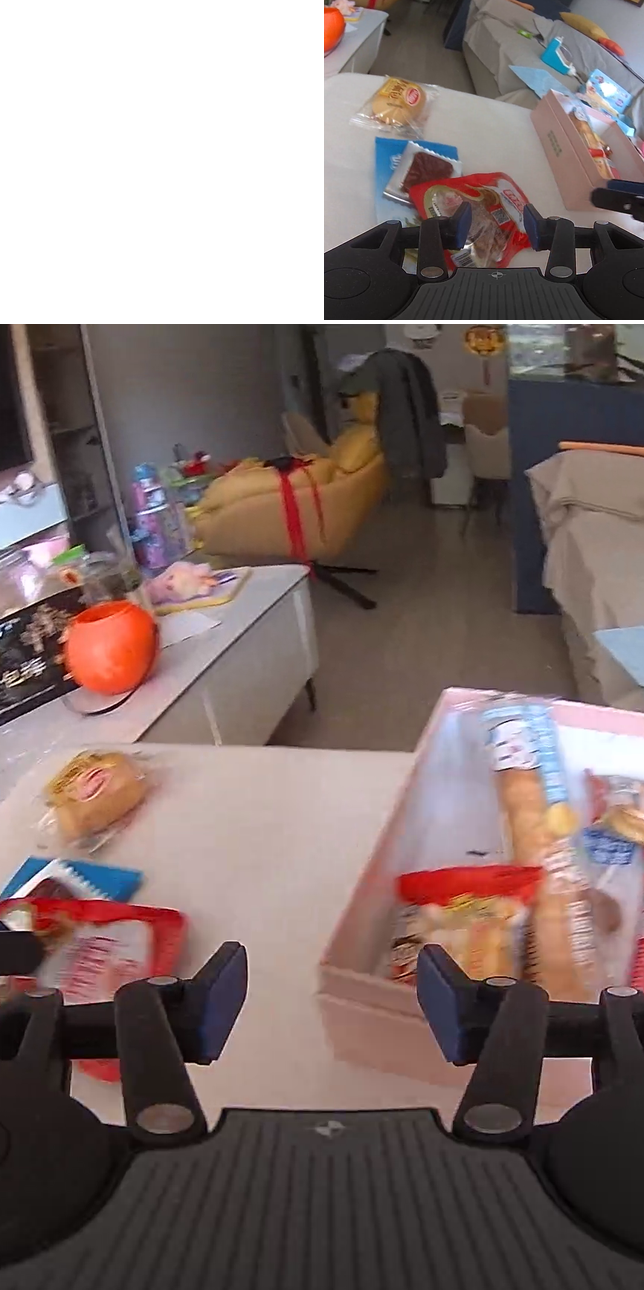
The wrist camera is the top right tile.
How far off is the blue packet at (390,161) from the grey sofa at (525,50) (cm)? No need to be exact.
112
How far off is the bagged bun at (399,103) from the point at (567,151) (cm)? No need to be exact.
22
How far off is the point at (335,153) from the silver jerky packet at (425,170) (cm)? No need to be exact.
10
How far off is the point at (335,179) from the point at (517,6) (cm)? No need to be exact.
191
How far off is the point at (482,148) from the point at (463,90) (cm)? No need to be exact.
124
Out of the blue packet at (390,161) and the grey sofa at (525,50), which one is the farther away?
grey sofa
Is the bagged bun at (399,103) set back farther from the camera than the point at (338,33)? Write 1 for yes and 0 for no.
0
